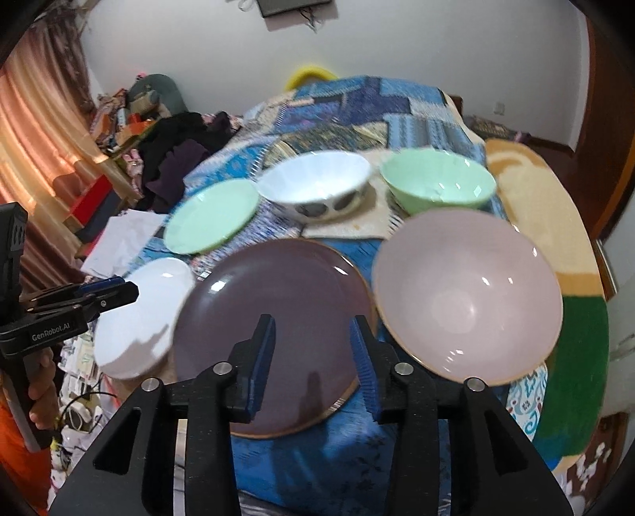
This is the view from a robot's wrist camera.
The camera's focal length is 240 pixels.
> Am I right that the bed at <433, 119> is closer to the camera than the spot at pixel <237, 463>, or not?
no
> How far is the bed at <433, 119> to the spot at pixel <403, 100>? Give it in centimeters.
11.8 centimeters
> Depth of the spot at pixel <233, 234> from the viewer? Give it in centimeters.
Roughly 32.8 centimeters from the viewpoint.
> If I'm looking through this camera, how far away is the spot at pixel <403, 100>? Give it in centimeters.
Approximately 49.3 centimeters.
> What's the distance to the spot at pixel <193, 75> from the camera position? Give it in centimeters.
Estimated at 113.1 centimeters.
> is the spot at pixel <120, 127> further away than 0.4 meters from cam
yes
